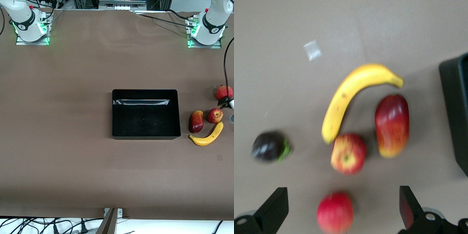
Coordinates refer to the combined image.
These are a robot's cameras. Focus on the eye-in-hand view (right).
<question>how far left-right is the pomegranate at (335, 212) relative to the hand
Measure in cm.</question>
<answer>I'd say 3.4 cm to the left.</answer>
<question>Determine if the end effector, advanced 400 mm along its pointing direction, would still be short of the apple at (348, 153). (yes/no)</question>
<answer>no</answer>
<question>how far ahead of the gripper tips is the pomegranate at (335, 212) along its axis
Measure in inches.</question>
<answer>About 8.0 in along the axis.</answer>
